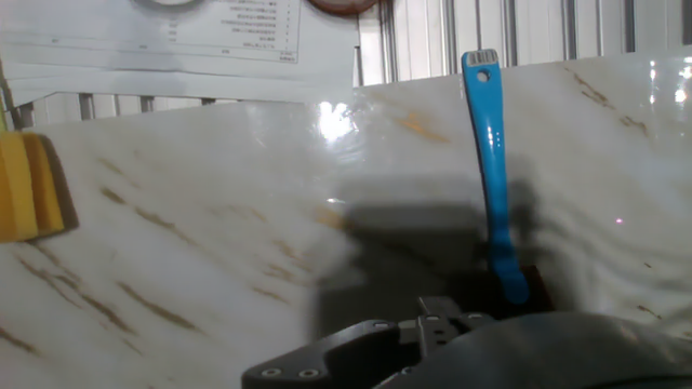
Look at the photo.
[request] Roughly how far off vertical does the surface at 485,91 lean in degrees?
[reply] 88
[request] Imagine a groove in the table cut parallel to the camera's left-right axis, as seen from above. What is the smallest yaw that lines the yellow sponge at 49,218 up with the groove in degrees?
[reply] 79
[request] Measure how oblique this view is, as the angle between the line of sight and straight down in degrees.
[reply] 4
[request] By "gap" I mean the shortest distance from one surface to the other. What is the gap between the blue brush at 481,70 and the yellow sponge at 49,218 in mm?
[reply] 298
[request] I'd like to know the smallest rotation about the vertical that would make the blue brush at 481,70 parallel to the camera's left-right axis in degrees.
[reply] 82
